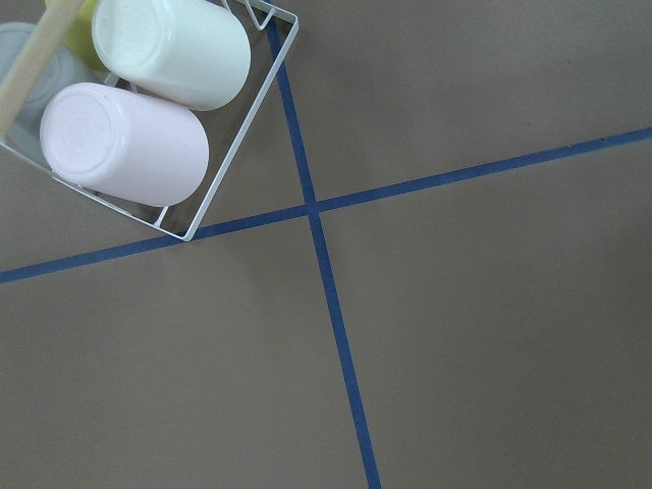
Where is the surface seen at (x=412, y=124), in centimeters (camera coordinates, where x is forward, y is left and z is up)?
(42.4, -7.7, 11.0)

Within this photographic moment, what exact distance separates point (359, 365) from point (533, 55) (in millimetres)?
320

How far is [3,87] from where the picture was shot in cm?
25.0

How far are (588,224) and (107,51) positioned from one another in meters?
0.390

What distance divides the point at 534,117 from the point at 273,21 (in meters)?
0.253

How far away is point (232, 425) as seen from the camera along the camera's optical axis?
39.0cm

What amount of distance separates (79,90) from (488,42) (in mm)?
349

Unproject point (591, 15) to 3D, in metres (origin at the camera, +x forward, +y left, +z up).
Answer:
(0.436, -0.245, 0.214)

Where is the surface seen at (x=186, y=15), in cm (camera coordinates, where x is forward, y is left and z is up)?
(28.0, 8.3, 13.7)

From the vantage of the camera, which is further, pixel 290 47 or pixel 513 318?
pixel 290 47

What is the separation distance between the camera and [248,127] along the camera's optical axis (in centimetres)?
42.5

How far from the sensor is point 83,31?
0.297 metres

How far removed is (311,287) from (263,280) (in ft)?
0.136

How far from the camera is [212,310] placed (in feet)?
1.325

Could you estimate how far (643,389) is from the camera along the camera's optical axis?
1.272ft

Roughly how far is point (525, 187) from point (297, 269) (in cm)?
21.0

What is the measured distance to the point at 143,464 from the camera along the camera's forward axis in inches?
15.22

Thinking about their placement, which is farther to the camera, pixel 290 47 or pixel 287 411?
pixel 290 47

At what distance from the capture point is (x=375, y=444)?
38.6cm

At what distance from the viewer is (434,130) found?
16.65 inches
